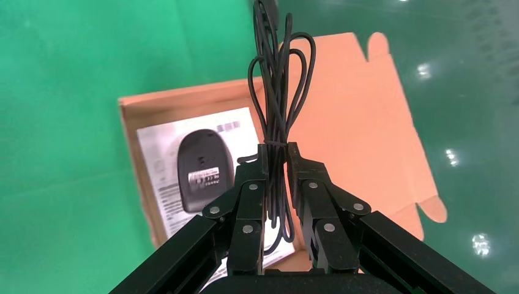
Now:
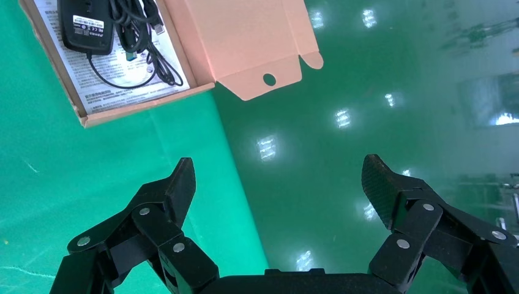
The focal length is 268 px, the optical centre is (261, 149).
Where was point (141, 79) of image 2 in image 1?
hidden
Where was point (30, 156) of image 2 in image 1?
out of view
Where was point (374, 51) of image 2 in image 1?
[494, 178]
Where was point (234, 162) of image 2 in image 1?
out of view
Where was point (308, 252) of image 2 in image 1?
out of view
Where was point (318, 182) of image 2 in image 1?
out of view
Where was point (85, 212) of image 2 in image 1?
out of view
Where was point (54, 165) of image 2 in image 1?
out of view
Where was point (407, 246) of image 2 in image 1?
on the gripper
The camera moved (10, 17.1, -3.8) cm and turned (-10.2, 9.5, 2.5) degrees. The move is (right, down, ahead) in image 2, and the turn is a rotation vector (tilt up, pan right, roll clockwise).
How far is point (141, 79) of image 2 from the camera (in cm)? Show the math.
In image 1: hidden, so can't triangulate
Depth ≈ 37.5 cm
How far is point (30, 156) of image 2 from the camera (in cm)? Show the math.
In image 1: out of view, so can't triangulate
Depth ≈ 31.2 cm
